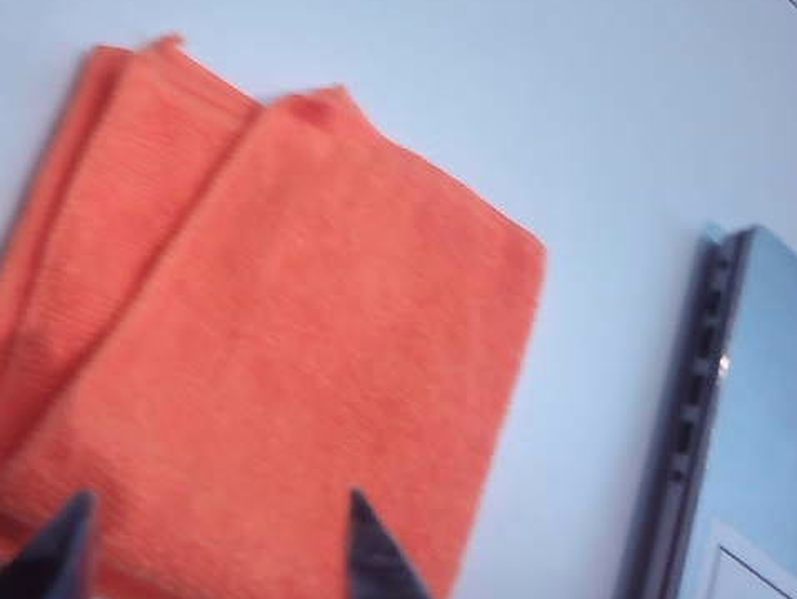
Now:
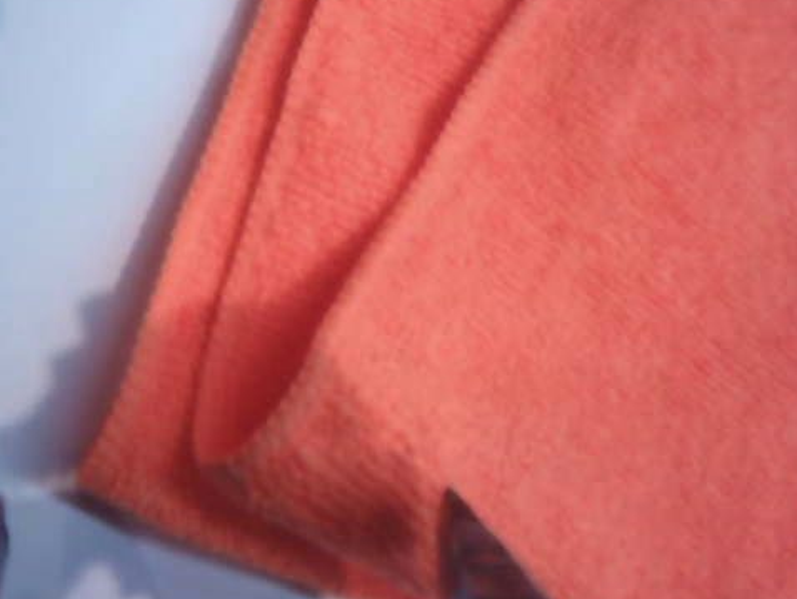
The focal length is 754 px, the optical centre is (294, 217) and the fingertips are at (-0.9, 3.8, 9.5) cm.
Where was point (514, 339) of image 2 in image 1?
[201, 405]
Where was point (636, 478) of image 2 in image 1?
[291, 496]
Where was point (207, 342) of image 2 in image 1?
out of view
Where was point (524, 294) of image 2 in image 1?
[209, 377]
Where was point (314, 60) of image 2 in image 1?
[61, 236]
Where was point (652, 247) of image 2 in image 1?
[299, 344]
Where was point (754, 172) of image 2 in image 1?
[368, 294]
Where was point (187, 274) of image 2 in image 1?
out of view
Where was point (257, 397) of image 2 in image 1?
[13, 442]
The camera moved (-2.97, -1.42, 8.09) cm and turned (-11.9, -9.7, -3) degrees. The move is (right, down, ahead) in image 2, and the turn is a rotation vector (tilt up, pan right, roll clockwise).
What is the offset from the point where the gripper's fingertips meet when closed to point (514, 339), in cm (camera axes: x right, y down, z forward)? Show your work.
Match in image 1: (201, 405)
Lens distortion: small
With the camera's turn undone = (201, 405) rotated by (11.9, 9.7, 3) degrees = (325, 242)
Disparity in x = 325 − 514 = -189 px
Pixels from centre = 325 − 294 = 31 px
Depth = (focal length × move right − pixels from centre × move ahead) / disparity = (754 × (-2.97) − 31 × 8.09) / (-189) = (-2239.38 − 250.79) / (-189) = -2490.17 / (-189) = 13.2 cm
Right of the camera = (x − centre x) × depth / focal length = (514 − 294) × 13.2 / 754 = 3.9 cm
Down from the camera = (y − centre y) × depth / focal length = (339 − 217) × 13.2 / 754 = 2.1 cm
From the fingertips = (right, down, depth) − fingertips = (3.9, 2.1, 13.2) − (-0.9, 3.8, 9.5) = (4.8, -1.7, 3.7) cm
Is that point where the fingertips would close? no
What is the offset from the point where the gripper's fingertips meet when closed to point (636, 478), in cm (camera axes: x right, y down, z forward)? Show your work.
Match in image 1: (291, 496)
Lens distortion: small
With the camera's turn undone = (291, 496) rotated by (11.9, 9.7, 3) degrees = (407, 333)
Disparity in x = 407 − 636 = -229 px
Pixels from centre = 407 − 294 = 113 px
Depth = (focal length × move right − pixels from centre × move ahead) / disparity = (754 × (-2.97) − 113 × 8.09) / (-229) = (-2239.38 − 914.17) / (-229) = -3153.55 / (-229) = 13.8 cm
Right of the camera = (x − centre x) × depth / focal length = (636 − 294) × 13.8 / 754 = 6.3 cm
Down from the camera = (y − centre y) × depth / focal length = (478 − 217) × 13.8 / 754 = 4.8 cm
From the fingertips = (right, down, depth) − fingertips = (6.3, 4.8, 13.8) − (-0.9, 3.8, 9.5) = (7.2, 1.0, 4.3) cm
Is that point where the fingertips would close? no
